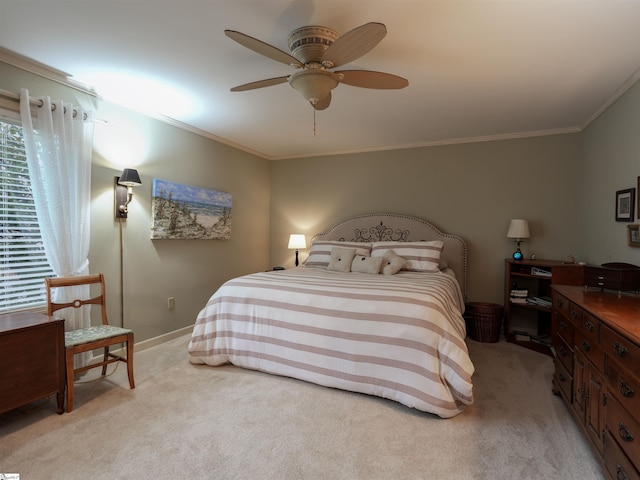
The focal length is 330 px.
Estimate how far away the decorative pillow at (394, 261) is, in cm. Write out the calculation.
Edges: (391, 249), (391, 275)
Actual size ≈ 29.3 cm
Apparent size = 275 − 249 = 26 px
Distance = focal length × actual size ÷ apparent size = 330 × 29.3 ÷ 26 = 371.9 cm
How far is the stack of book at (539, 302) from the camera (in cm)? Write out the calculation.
Edges: (527, 299), (551, 304)
Actual size ≈ 26.5 cm
Apparent size = √((551 − 527)² + (304 − 299)²) = 25 px
Distance = focal length × actual size ÷ apparent size = 330 × 26.5 ÷ 25 = 349.8 cm
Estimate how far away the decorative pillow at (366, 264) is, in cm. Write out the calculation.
Edges: (351, 263), (381, 266)
Actual size ≈ 34.9 cm
Apparent size = √((381 − 351)² + (266 − 263)²) = 30 px
Distance = focal length × actual size ÷ apparent size = 330 × 34.9 ÷ 30 = 383.9 cm
